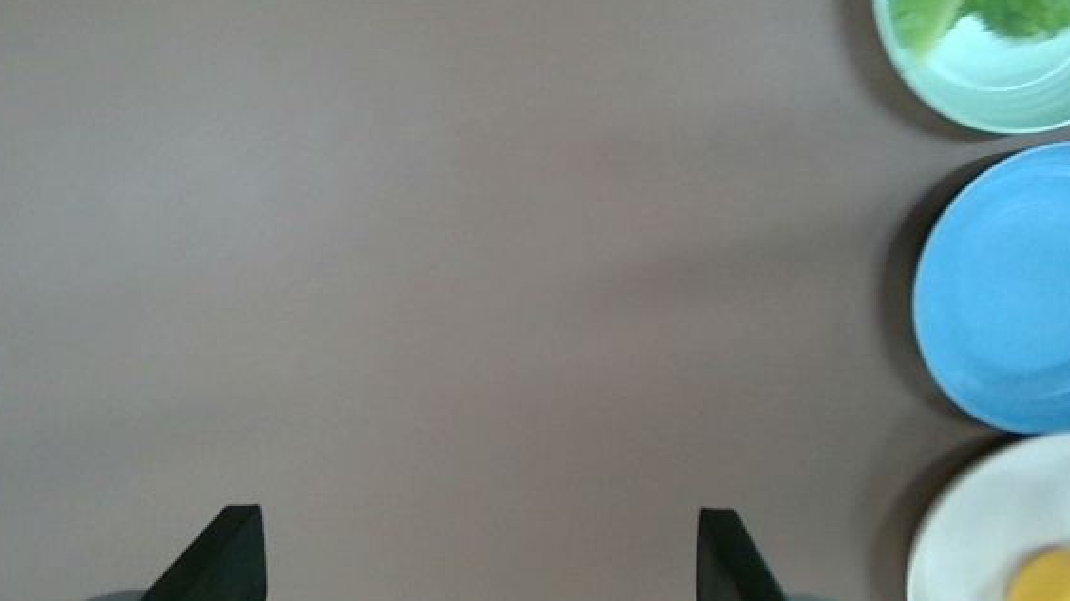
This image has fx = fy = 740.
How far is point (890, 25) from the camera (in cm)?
45.5
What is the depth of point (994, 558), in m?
0.532
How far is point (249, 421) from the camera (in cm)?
51.4
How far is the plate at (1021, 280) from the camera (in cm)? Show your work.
Actual span ≈ 19.1 cm
Edge pixels: (1020, 153), (1020, 432)
Apparent span = 432 - 153 = 279 px
Depth = focal length · actual span / apparent span = 740 · 19.1 / 279 = 50.7 cm
